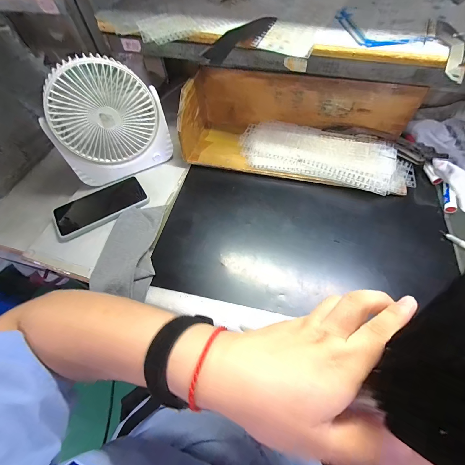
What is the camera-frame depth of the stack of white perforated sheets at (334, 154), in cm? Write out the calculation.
Edges: (240, 137), (403, 172)
True size parallel to the image plane ~ 32.5 cm
Size in the image = sqrt((403 - 240)**2 + (172 - 137)**2) = 167 px
Focal length ~ 240 px
Distance from the camera = focal length * true size / size in the image = 240 * 32.5 / 167 = 46.7 cm
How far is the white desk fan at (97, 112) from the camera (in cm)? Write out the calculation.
Edges: (75, 56), (122, 178)
True size parallel to the image plane ~ 23.7 cm
Size in the image = sqrt((122 - 75)**2 + (178 - 56)**2) = 131 px
Distance from the camera = focal length * true size / size in the image = 240 * 23.7 / 131 = 43.4 cm
